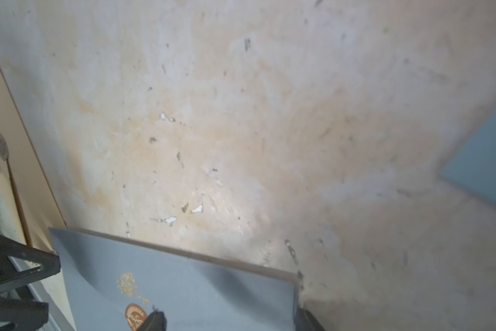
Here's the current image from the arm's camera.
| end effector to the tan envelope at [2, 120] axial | 0.15 m |
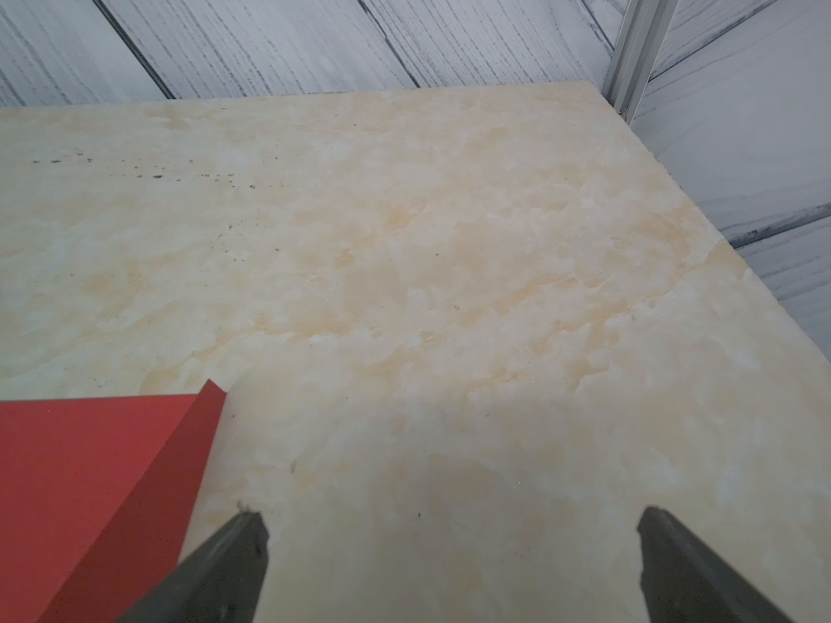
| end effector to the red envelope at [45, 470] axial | 0.04 m |
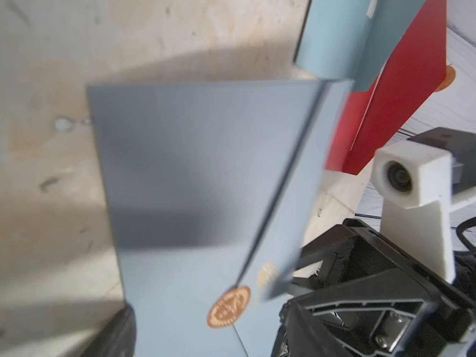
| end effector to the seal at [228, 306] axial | 0.03 m |
